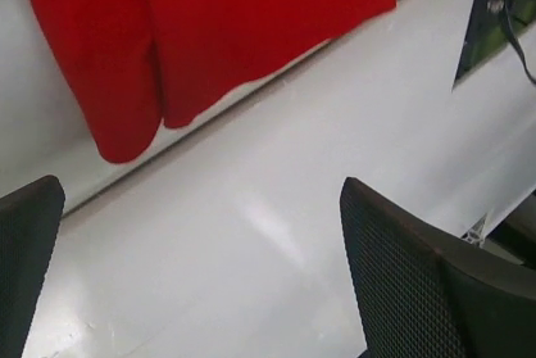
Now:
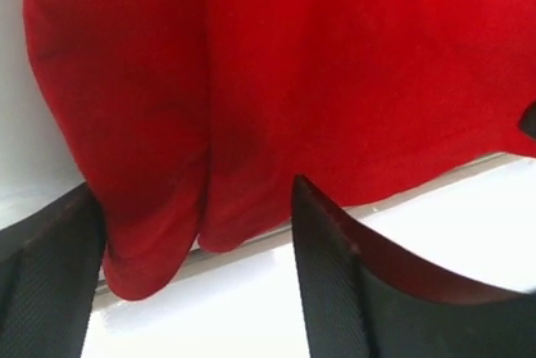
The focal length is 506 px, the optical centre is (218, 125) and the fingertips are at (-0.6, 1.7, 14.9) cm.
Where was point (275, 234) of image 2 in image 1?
[220, 113]
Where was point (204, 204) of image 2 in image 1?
[160, 92]
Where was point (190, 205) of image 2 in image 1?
[150, 91]
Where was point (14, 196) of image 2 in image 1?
[39, 118]
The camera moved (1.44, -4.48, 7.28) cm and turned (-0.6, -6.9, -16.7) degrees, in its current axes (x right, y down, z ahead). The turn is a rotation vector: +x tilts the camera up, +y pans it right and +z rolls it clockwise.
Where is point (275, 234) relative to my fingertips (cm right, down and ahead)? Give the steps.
In image 1: (220, 113)
Lens distortion: small
With the camera's turn undone = (220, 113) rotated by (0.6, 6.9, 16.7) degrees = (285, 118)
Parallax in y = 118 - 234 = -116 px
Pixels from centre = 118 - 125 = -7 px
Depth = (focal length * move down - pixels from centre * move ahead) / parallax = (506 * (-4.48) - (-7) * 7.28) / (-116) = (-2266.88 - (-50.96)) / (-116) = -2215.92 / (-116) = 19.1 cm
Right of the camera = (x - centre x) * depth / focal length = (275 - 218) * 19.1 / 506 = 2.2 cm
Down from the camera = (y - centre y) * depth / focal length = (234 - 125) * 19.1 / 506 = 4.1 cm
Offset = (right, down, depth) - fingertips = (2.2, 4.1, 19.1) - (-0.6, 1.7, 14.9) = (2.8, 2.4, 4.2) cm
Between the fingers? no
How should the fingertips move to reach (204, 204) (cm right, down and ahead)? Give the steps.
In image 1: (160, 92)
Lens distortion: small
With the camera's turn undone = (160, 92) rotated by (0.6, 6.9, 16.7) degrees = (233, 81)
Parallax in y = 81 - 204 = -123 px
Pixels from centre = 81 - 125 = -44 px
Depth = (focal length * move down - pixels from centre * move ahead) / parallax = (506 * (-4.48) - (-44) * 7.28) / (-123) = (-2266.88 - (-320.32)) / (-123) = -1946.56 / (-123) = 15.8 cm
Right of the camera = (x - centre x) * depth / focal length = (204 - 218) * 15.8 / 506 = -0.4 cm
Down from the camera = (y - centre y) * depth / focal length = (204 - 125) * 15.8 / 506 = 2.5 cm
Offset = (right, down, depth) - fingertips = (-0.4, 2.5, 15.8) - (-0.6, 1.7, 14.9) = (0.2, 0.8, 0.9) cm
Between the fingers? maybe
